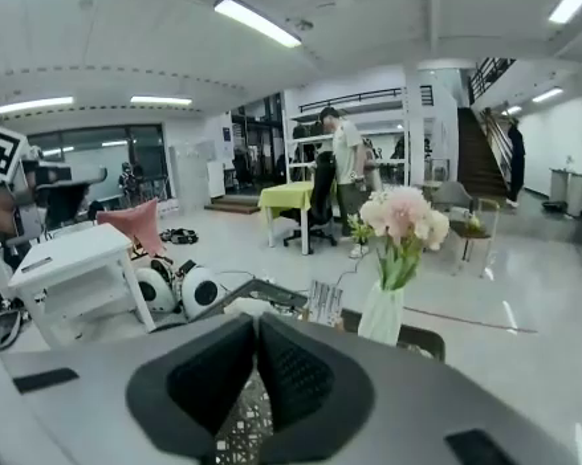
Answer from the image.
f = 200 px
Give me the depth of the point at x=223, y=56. Its depth is about 7.5 feet.
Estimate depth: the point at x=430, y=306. About 4.5 feet.
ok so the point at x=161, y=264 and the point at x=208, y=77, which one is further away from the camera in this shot The point at x=208, y=77 is more distant.
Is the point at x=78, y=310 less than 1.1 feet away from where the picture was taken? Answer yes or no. no
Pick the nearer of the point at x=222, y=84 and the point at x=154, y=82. That's the point at x=154, y=82.
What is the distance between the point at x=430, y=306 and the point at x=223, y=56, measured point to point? roughly 12.9 feet
